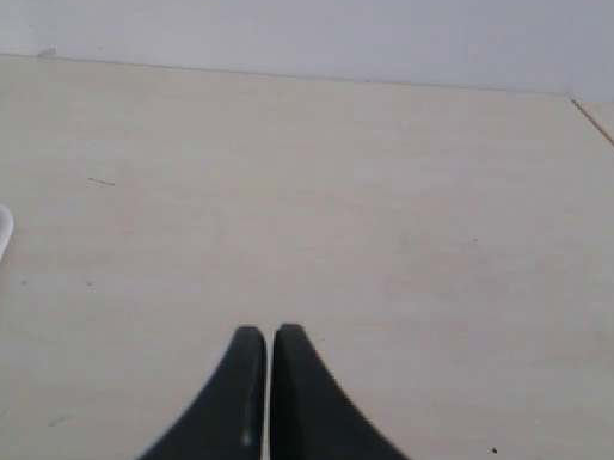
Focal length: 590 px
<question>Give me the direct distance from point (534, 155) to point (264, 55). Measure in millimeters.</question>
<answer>Close to 304 mm.</answer>
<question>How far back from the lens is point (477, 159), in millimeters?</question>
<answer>The camera is 558 mm from point (477, 159).</answer>
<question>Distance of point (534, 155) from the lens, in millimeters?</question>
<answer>It's about 576 mm away.</answer>
